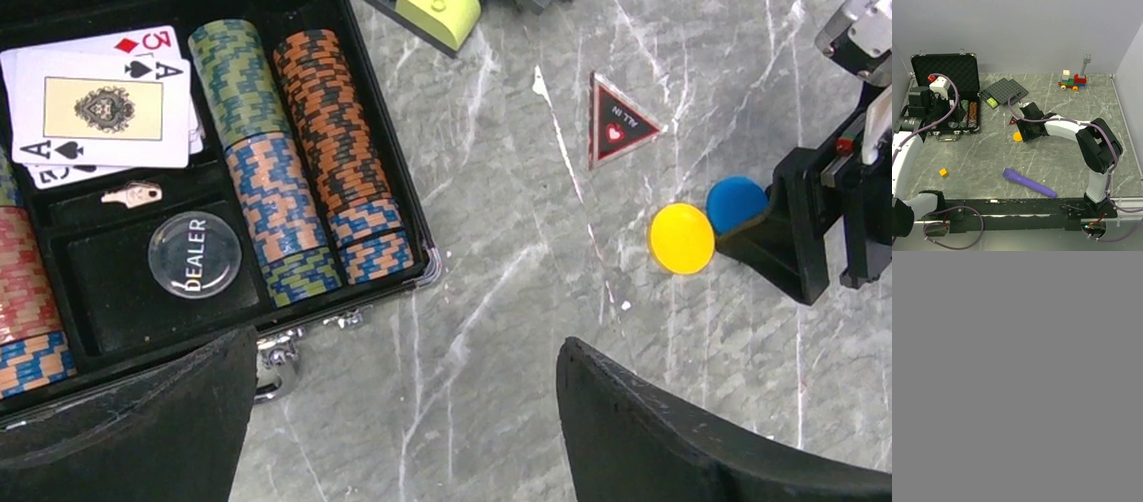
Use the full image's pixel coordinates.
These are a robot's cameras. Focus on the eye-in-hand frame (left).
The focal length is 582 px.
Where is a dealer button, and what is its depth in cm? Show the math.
Position in the image: (196, 235)
Edges: (148, 255), (241, 255)
Span in pixels = 241 - 148 = 93 px
Actual span ~ 5.1 cm
Depth = focal length * actual span / span in pixels = 582 * 5.1 / 93 = 31.9 cm
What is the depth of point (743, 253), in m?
0.390
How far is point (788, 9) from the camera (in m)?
0.452
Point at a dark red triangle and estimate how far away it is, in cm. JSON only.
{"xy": [618, 117], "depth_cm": 40.6}
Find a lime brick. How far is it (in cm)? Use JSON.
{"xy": [439, 0], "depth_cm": 36.0}
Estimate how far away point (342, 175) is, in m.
0.319
